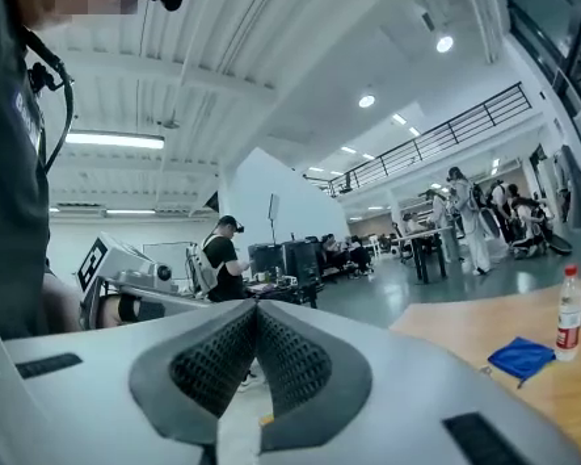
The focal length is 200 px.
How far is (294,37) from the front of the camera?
1.276m

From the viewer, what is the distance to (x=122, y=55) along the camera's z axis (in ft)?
2.973

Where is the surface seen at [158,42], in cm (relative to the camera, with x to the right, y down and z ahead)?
(-103.2, -153.0, 95.8)

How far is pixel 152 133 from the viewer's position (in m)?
2.034

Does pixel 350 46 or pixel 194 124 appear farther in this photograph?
pixel 194 124

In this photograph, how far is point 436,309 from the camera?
865mm

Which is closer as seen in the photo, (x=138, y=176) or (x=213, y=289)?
(x=213, y=289)

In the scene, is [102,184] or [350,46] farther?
[102,184]

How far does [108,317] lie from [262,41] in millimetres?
2065

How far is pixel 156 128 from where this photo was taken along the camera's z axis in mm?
1978

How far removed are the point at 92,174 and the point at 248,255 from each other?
10.621 ft

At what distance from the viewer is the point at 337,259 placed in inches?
180.66

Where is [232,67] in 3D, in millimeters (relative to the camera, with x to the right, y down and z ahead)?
(-512, -1570, 1466)

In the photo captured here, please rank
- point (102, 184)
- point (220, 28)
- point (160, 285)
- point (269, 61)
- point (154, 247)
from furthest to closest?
point (154, 247)
point (102, 184)
point (269, 61)
point (220, 28)
point (160, 285)

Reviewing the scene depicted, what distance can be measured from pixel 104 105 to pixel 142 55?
2.744ft

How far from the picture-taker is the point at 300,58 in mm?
1453

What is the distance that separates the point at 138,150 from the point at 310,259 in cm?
360.0

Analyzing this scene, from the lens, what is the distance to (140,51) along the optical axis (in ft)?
3.178

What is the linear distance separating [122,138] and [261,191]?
248.0 centimetres

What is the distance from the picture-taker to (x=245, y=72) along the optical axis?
5.159 feet

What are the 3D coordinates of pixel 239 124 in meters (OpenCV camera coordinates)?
(-0.663, -1.451, 2.358)

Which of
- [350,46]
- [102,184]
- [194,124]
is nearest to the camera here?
[350,46]

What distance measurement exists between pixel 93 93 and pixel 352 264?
5286 mm
